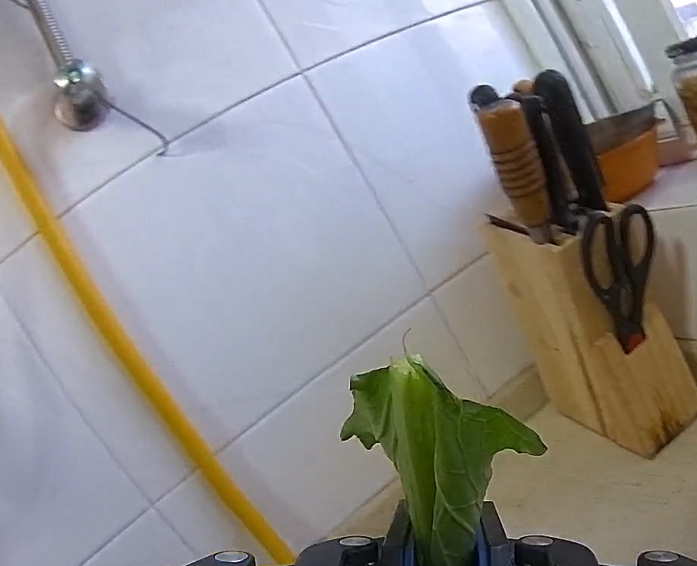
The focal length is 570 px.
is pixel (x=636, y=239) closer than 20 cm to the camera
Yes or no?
no
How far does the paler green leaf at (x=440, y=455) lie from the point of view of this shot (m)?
about 0.103 m
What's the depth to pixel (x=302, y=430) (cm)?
about 50.5 cm
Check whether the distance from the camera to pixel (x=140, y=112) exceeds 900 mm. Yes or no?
no
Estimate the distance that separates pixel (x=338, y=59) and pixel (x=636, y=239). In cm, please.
about 32.4 cm
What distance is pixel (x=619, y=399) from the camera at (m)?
about 0.402 m
